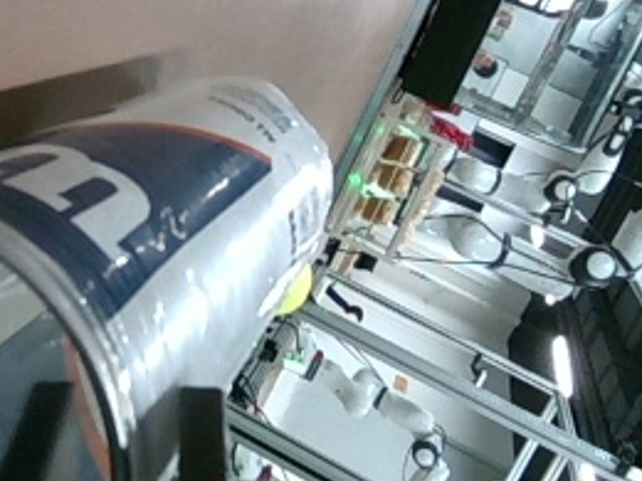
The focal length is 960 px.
farther from viewpoint the spot at pixel 181,464 vs the spot at pixel 6,403 ... the spot at pixel 6,403
the tennis can at 55,255 distance from the spot at pixel 307,18 ... 45.7 cm
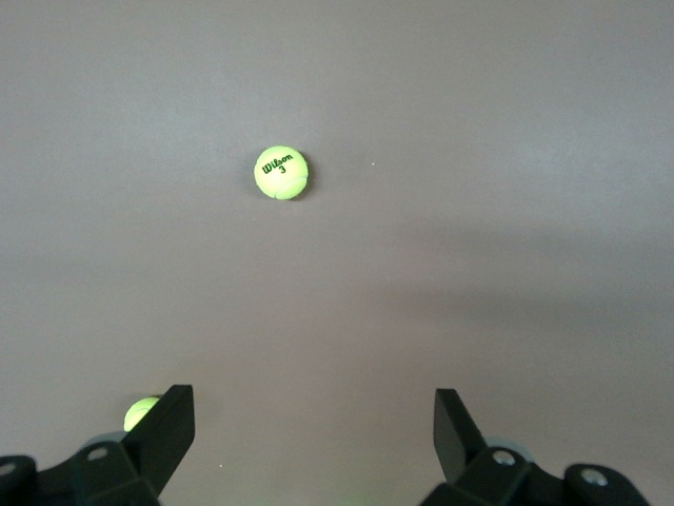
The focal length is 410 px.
farther from viewpoint the ball at 281,172 vs the spot at pixel 628,338 ... the spot at pixel 628,338
the ball at 281,172 distance from the spot at pixel 585,65 ... 42.1 cm
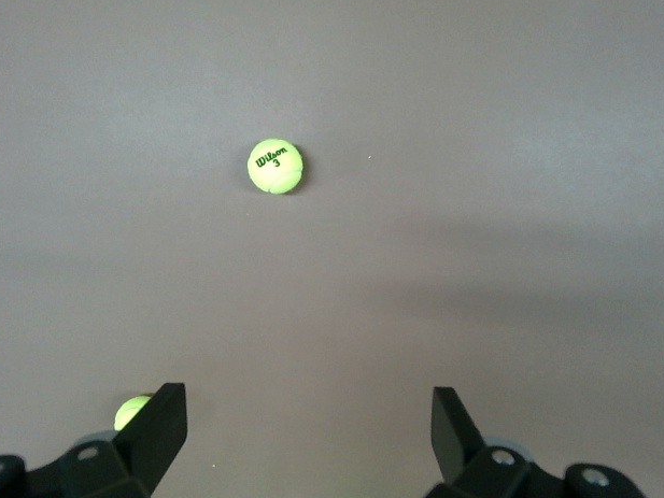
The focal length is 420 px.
farther from viewpoint the spot at pixel 183,275 vs the ball at 276,166 ... the spot at pixel 183,275
the spot at pixel 209,75 distance from the ball at 276,166 ... 16.4 cm
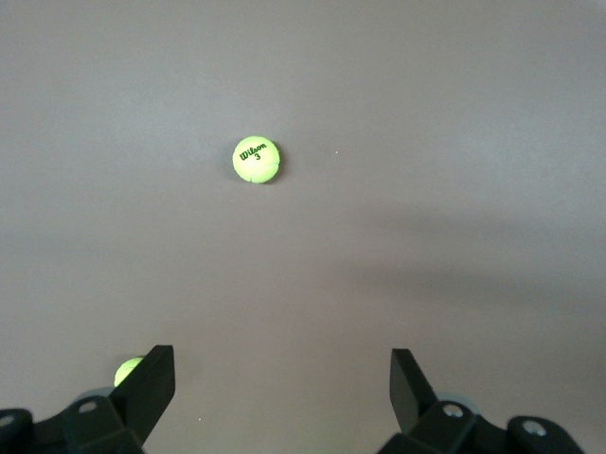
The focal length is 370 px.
the spot at pixel 68,327 distance from the spot at pixel 489,172 ... 75.7 cm
